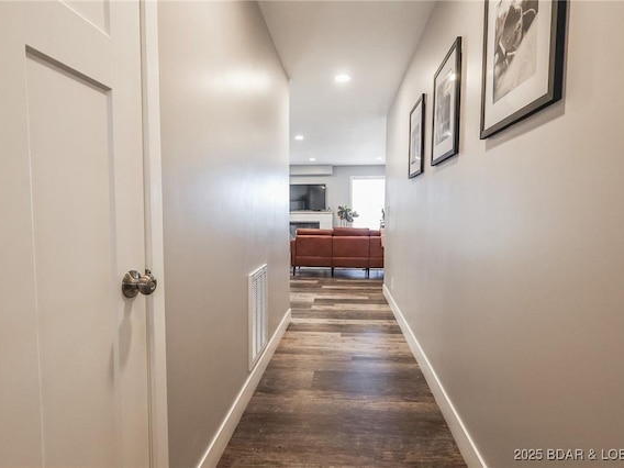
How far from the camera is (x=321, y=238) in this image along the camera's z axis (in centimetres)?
578

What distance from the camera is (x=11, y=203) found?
0.56 meters

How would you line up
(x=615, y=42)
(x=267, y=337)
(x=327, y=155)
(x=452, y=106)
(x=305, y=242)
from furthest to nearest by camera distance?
(x=327, y=155)
(x=305, y=242)
(x=267, y=337)
(x=452, y=106)
(x=615, y=42)

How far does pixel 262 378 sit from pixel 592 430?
6.07ft

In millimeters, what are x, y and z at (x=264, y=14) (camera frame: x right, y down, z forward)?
(-317, -1458, 2211)

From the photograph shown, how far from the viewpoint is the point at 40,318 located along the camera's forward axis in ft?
2.02

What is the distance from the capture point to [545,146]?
900mm

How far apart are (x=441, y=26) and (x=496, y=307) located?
1.71 meters

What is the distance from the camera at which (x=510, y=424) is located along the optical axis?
43.2 inches

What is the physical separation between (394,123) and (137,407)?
373cm

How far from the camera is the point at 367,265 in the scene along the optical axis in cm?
574

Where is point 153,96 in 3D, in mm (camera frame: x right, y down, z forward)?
(-446, -387, 941)

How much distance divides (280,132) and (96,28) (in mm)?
2141

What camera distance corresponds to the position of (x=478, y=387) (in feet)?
4.43

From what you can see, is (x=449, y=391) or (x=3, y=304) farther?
(x=449, y=391)

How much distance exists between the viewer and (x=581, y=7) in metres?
0.76

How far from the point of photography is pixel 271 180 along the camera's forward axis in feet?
8.30

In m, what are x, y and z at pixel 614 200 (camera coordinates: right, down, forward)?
(0.63, -0.07, 0.67)

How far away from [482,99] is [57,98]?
4.41 feet

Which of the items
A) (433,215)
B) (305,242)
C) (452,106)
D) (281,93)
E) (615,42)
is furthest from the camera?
(305,242)

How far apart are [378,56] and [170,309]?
2666 millimetres

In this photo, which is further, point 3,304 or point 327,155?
point 327,155
